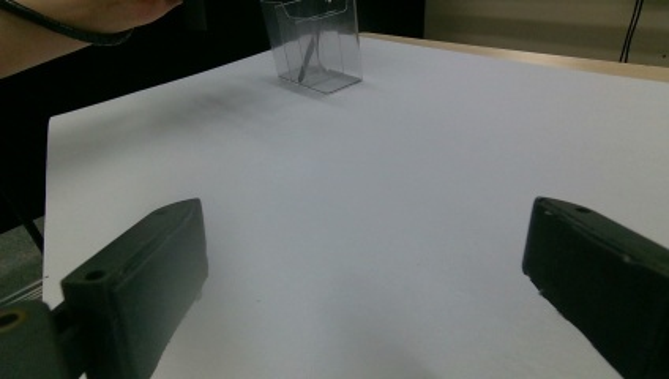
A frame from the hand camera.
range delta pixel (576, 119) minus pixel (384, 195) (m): 0.041
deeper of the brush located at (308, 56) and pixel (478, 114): brush located at (308, 56)
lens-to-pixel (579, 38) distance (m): 1.205
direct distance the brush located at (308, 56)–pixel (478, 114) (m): 0.204
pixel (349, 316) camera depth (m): 0.168
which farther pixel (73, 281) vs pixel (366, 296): pixel (366, 296)
